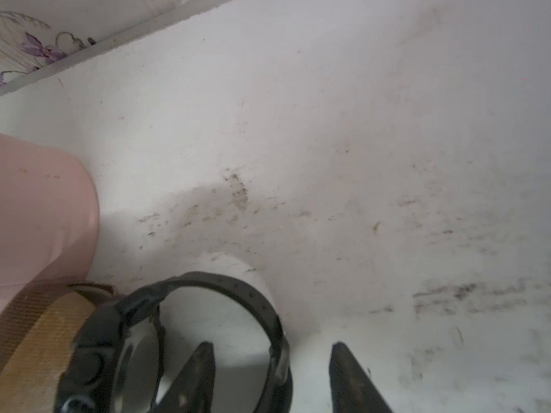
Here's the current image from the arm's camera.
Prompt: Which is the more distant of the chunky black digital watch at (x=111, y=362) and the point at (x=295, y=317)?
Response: The point at (x=295, y=317).

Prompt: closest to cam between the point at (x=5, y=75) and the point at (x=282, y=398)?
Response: The point at (x=282, y=398).

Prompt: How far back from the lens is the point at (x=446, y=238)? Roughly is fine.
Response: 109 mm.

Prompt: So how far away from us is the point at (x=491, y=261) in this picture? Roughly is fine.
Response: 105 mm.

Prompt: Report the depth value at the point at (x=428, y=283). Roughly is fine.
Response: 109 mm.

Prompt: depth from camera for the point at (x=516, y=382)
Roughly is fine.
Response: 99 mm.

